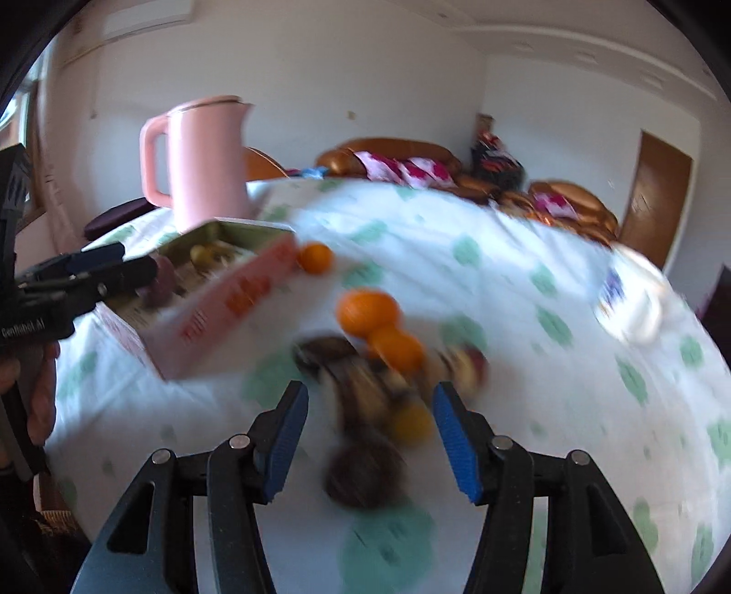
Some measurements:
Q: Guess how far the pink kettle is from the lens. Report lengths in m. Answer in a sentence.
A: The z-distance from the camera to the pink kettle is 0.328 m.
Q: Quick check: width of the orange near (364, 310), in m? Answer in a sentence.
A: A gripper closing on the orange near (364, 310) needs an opening of about 0.044 m.
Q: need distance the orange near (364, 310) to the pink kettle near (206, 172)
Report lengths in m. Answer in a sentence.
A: In the real scene, the orange near (364, 310) and the pink kettle near (206, 172) are separated by 0.343 m, point to point.
